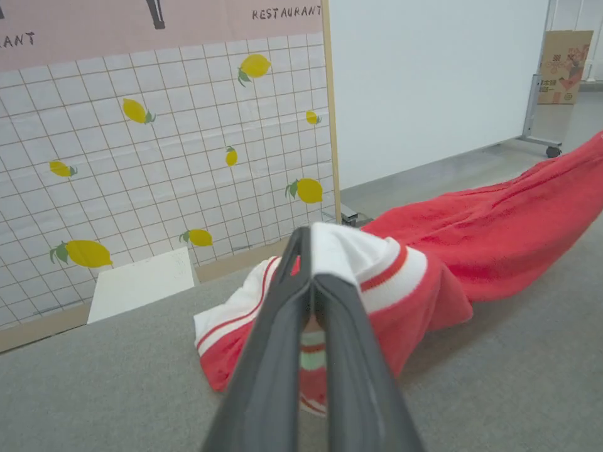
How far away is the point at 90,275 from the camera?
758 millimetres

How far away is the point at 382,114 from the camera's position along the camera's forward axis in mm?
1100

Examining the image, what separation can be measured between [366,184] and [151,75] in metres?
0.87

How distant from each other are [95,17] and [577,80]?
9.352 ft

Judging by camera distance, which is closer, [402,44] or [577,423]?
[577,423]

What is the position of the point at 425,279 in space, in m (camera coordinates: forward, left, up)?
(0.112, -0.045, -0.019)

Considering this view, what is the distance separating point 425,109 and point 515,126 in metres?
0.61

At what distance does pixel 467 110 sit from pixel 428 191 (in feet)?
1.26

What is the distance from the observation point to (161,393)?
0.24 meters

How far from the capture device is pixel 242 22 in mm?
650

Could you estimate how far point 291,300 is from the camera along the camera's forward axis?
0.08m

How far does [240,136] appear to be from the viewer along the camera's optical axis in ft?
2.49

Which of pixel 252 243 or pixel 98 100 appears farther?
pixel 252 243

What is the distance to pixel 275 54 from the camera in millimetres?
706

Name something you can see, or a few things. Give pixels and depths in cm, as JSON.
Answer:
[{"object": "white block", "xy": [141, 282], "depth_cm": 72.2}, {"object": "tiled panel", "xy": [119, 157], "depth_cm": 66.8}]

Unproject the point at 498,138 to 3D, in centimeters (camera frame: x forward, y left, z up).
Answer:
(141.6, -92.8, 41.5)

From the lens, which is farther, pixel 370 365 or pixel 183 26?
pixel 183 26

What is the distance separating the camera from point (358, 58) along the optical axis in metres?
0.97
